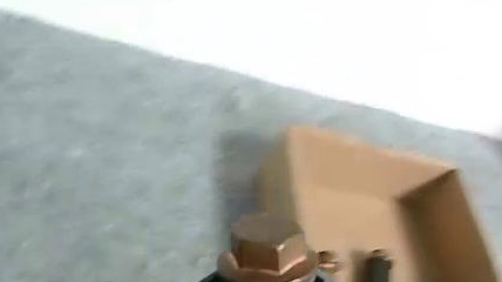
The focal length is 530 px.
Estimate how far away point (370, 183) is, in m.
0.416
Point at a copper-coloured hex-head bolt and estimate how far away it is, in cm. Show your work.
Pixel: (270, 259)
Endpoints: (232, 243), (316, 268)
Span in the image = √((316 − 232)² + (268 − 243)²) = 88 px
Physical span ≈ 2.0 cm
Depth = focal length × physical span ÷ span in the image = 530 × 2.0 ÷ 88 = 12.0 cm
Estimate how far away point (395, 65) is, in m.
0.476
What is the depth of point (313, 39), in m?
0.442
